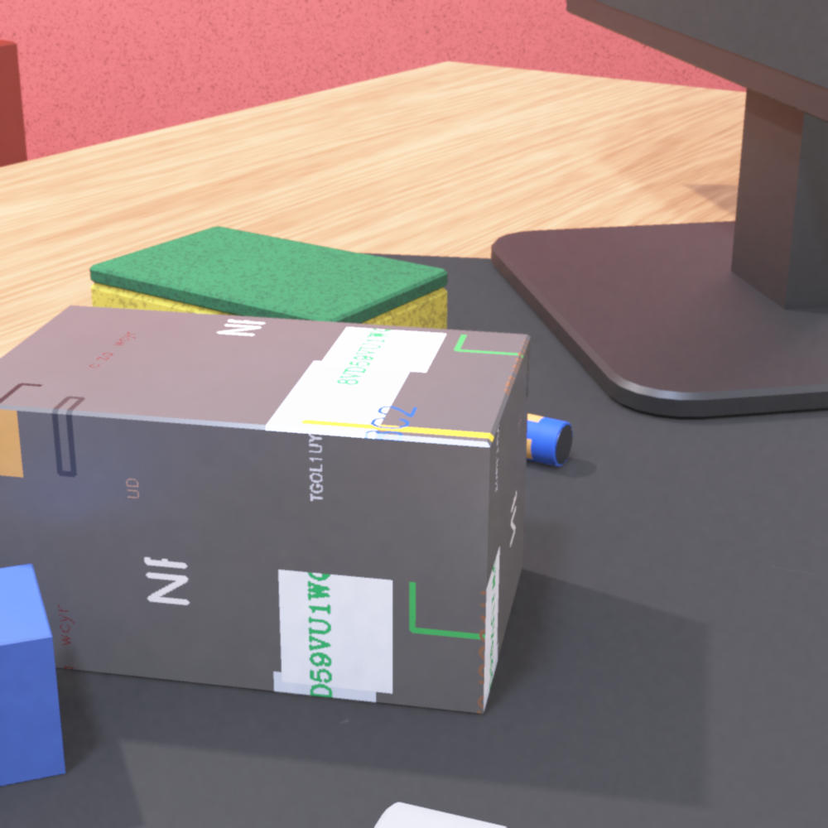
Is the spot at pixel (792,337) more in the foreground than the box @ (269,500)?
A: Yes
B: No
B: No
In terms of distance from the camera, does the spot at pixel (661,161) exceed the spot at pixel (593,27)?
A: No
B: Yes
A: No
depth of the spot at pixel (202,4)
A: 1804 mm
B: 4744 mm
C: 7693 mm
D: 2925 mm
D: 2925 mm
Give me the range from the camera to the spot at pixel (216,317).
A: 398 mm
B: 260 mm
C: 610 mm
A: 398 mm
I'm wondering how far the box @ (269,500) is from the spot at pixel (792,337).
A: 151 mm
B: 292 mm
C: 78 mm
B: 292 mm
